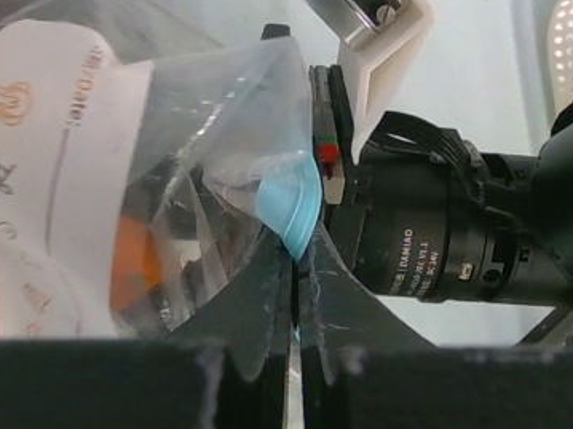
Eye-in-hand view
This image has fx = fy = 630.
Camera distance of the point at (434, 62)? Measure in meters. About 0.43 meters.
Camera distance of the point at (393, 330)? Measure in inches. About 3 inches.
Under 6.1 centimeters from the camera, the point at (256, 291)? No.
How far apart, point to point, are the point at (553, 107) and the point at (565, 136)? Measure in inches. About 16 inches.
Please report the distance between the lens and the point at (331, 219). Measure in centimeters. About 19 centimeters.
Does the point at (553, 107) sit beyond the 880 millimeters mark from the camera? No.
